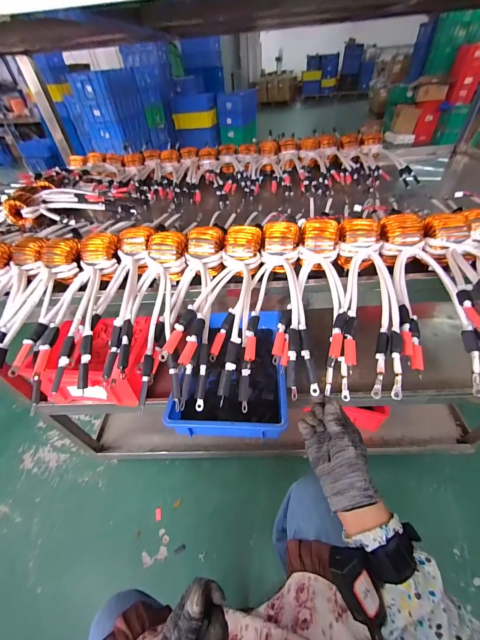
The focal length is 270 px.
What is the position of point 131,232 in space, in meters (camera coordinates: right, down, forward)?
(-0.208, -0.167, 0.514)

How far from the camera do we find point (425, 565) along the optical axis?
0.956ft

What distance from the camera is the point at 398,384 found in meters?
0.34

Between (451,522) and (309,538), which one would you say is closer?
(309,538)

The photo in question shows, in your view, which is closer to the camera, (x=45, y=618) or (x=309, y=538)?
(x=309, y=538)

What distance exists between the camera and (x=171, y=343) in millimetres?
374

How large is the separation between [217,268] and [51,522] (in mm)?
1237

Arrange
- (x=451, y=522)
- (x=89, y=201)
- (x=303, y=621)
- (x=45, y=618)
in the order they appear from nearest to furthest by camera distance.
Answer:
(x=303, y=621), (x=89, y=201), (x=45, y=618), (x=451, y=522)

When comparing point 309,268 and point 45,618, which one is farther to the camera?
point 45,618

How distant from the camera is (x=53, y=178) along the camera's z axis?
0.78 metres

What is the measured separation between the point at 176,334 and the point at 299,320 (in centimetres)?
17.8

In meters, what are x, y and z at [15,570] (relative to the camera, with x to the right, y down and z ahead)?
(-0.790, 0.881, 0.945)

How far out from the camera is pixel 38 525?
40.61 inches

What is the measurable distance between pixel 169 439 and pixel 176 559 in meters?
0.39

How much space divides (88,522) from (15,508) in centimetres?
30.0

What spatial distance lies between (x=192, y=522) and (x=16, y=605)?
600mm

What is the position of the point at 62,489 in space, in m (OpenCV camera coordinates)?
(-0.736, 0.703, 1.116)

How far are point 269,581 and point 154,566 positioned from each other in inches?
15.75

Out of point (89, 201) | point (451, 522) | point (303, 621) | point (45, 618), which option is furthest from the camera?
point (451, 522)

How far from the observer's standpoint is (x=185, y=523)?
101.3 cm

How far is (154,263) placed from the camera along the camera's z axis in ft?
1.54

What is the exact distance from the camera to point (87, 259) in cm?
49.2

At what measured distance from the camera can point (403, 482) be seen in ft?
3.44
